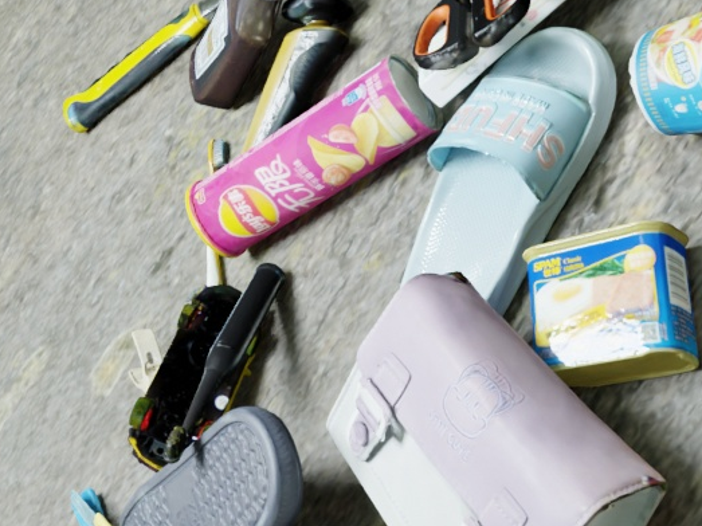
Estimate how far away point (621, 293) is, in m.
0.742
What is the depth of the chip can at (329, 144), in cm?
97.5
